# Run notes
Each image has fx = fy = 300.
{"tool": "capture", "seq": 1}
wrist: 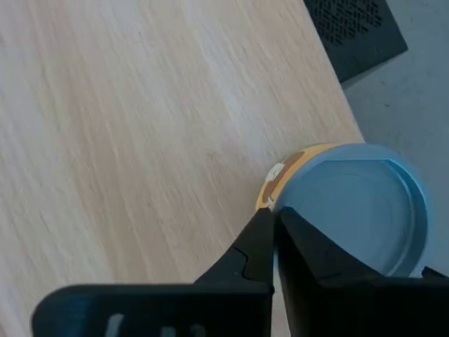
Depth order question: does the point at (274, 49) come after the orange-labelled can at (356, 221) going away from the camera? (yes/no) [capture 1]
yes
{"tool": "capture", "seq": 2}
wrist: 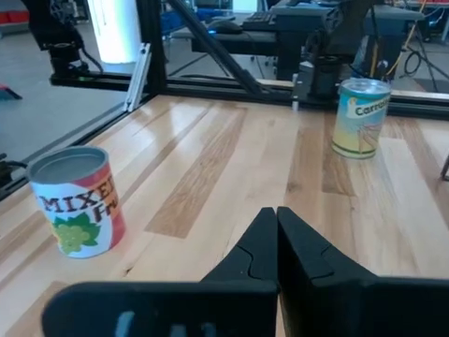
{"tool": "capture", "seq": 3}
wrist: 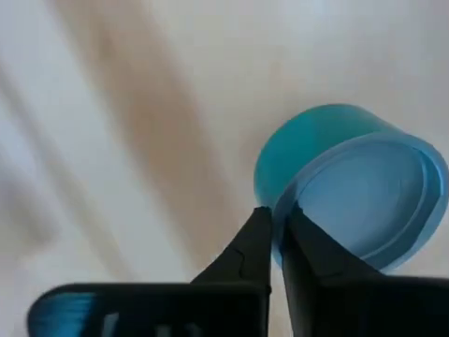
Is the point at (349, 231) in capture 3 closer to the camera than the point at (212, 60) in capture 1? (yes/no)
yes
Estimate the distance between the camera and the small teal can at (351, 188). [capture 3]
about 5 inches
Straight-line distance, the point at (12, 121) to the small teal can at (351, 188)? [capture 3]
about 6 inches
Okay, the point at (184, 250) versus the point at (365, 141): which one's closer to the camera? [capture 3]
the point at (365, 141)
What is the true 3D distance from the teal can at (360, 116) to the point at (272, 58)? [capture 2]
about 29 inches
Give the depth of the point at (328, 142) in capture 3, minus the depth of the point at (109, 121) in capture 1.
-7 inches
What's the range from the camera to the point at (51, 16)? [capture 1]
about 12 inches
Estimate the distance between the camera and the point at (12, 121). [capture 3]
about 6 inches
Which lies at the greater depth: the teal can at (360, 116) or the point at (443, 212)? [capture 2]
the teal can at (360, 116)
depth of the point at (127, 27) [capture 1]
about 12 inches
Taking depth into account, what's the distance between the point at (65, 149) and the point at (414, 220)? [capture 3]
about 7 inches
